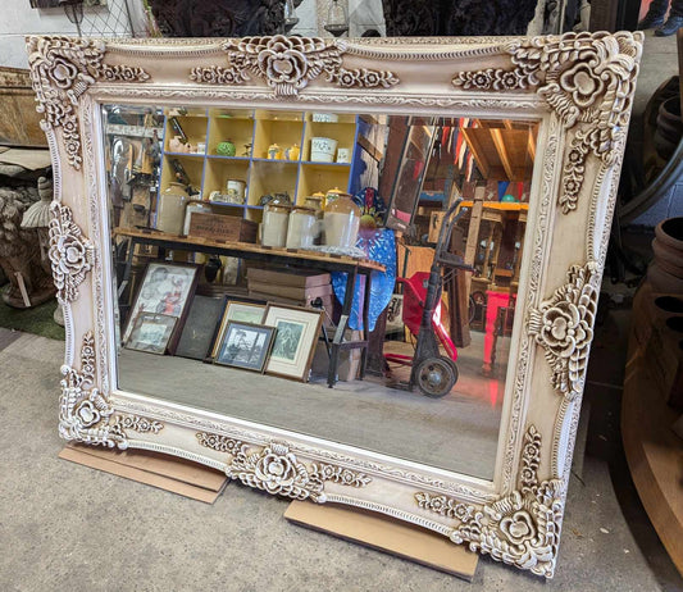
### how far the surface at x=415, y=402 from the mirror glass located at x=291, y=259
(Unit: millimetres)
395 mm.

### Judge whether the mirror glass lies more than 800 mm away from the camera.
Yes.

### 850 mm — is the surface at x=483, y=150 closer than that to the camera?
No.

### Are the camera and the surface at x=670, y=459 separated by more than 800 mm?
Yes.

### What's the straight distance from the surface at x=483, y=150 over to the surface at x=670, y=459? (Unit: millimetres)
715 mm.

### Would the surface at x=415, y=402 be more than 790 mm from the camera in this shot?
Yes.

